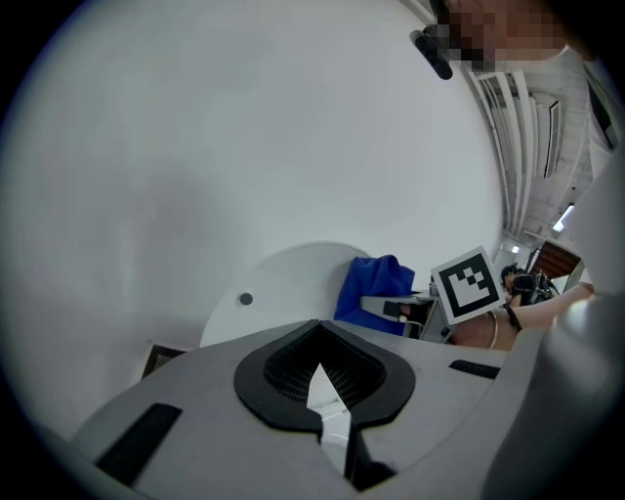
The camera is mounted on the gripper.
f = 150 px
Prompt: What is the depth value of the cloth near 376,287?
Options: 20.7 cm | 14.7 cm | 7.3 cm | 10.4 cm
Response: 20.7 cm

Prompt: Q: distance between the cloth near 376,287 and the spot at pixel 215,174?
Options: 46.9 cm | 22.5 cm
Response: 46.9 cm

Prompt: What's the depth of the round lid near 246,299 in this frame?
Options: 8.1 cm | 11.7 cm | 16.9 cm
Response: 16.9 cm

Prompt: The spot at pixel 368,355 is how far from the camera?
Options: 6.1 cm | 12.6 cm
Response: 6.1 cm

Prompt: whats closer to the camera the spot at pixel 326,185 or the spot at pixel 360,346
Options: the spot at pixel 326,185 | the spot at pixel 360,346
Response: the spot at pixel 360,346

